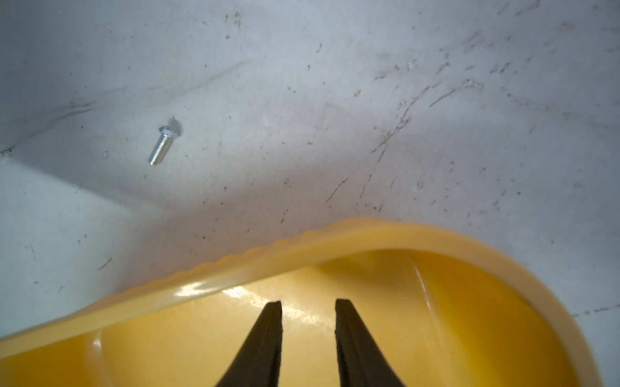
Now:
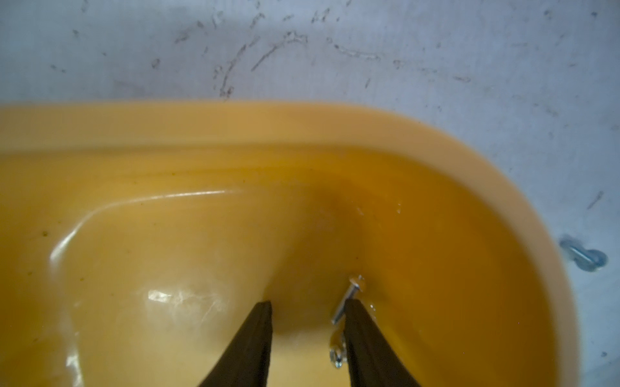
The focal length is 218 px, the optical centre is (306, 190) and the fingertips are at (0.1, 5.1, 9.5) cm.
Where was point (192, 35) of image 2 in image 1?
[389, 75]
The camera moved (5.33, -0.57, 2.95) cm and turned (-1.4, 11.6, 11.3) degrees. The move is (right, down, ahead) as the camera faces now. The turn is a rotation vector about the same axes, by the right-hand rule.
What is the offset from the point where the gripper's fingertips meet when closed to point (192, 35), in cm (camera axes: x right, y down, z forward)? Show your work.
In image 1: (389, 75)
Lens distortion: small
Without the rotation = (389, 75) rotated by (1.4, -11.6, -11.3) degrees = (319, 64)
Disparity in x = 319 - 192 = 127 px
Pixels from centre = 319 - 306 = 13 px
Depth = (focal length * move right - pixels from centre * move ahead) / disparity = (218 * 5.33 - 13 * 2.95) / 127 = (1161.94 - 38.35) / 127 = 1123.59 / 127 = 8.8 cm
Right of the camera: about -4.6 cm
Down from the camera: about -5.9 cm
Offset = (right, down, depth) - fingertips = (-4.6, -5.9, 8.8) - (0.1, 5.1, 9.5) = (-4.7, -11.0, -0.7) cm
Between the fingers? no
